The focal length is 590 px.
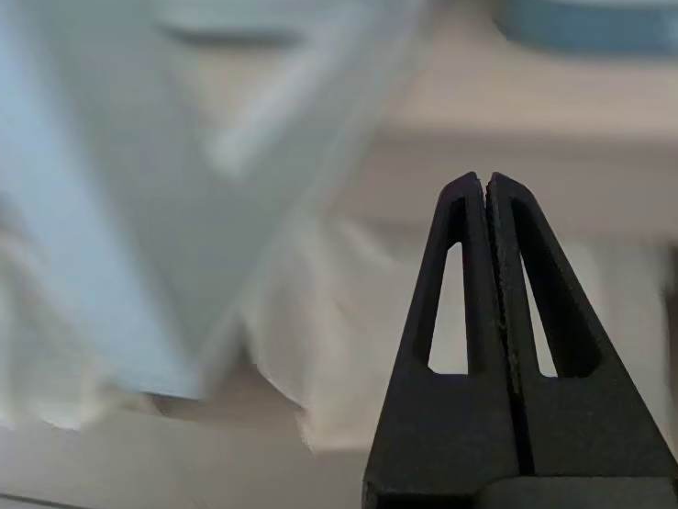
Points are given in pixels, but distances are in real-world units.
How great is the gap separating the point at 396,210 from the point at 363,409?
1.232 ft

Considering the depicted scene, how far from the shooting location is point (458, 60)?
531 millimetres

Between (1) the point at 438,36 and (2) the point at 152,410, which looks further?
(2) the point at 152,410

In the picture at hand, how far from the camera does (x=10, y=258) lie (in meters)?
0.934

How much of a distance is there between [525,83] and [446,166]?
0.108 m

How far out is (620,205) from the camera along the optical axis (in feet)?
1.422

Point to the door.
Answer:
(58,168)

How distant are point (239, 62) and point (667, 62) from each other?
397 mm

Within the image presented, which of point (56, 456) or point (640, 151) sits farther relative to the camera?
point (56, 456)

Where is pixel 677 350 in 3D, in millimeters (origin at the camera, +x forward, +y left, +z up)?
(825, -500, -144)

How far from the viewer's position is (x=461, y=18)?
596 millimetres

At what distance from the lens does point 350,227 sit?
2.252 ft

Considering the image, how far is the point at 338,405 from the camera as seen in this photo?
0.813m

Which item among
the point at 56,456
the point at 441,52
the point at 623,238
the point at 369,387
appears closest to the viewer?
the point at 623,238

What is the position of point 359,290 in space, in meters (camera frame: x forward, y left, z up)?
(0.738, -0.027, -0.043)

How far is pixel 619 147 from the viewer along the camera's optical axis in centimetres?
40.0

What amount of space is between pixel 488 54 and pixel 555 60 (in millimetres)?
63

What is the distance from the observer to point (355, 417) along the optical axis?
2.644 ft
